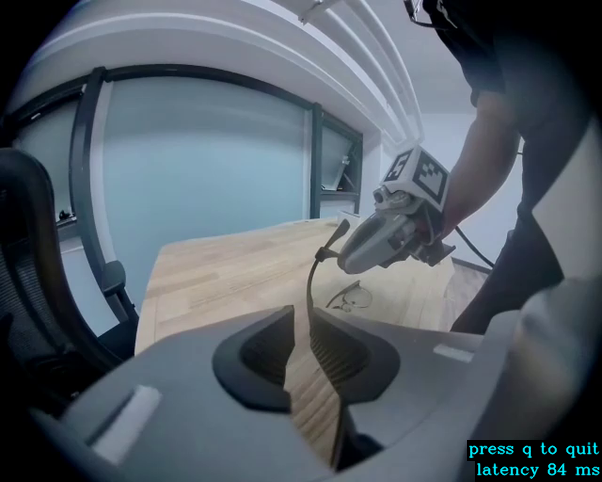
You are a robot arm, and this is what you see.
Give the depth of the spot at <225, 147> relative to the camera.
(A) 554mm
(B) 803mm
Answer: B
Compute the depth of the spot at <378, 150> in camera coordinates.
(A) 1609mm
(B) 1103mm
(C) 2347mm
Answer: A
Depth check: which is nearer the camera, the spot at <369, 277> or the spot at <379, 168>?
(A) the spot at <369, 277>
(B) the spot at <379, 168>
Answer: A
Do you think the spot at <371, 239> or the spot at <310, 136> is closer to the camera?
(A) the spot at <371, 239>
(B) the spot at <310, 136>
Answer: A
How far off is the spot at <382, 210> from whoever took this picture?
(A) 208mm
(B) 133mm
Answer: A
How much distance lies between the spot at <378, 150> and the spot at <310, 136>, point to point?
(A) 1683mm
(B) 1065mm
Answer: B
